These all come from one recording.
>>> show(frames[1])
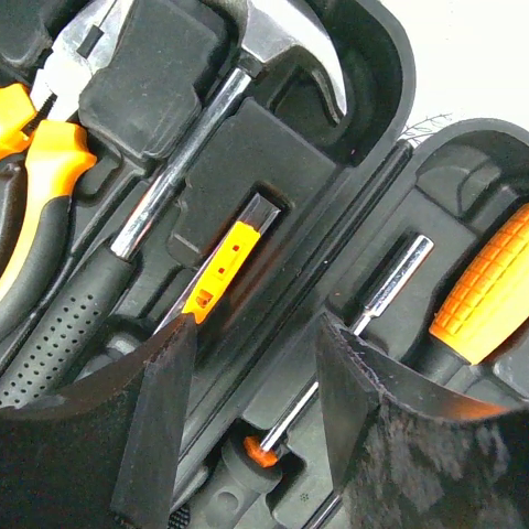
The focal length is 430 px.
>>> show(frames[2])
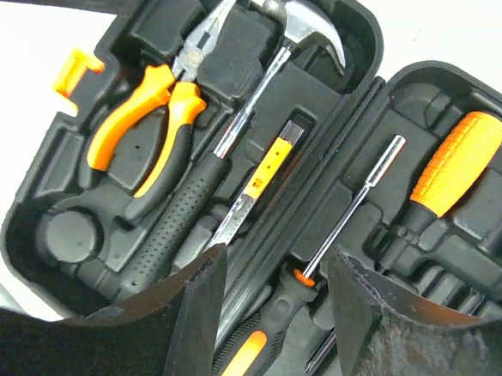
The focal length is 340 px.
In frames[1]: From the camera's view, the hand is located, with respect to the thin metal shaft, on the right.
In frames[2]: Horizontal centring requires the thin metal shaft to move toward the left.
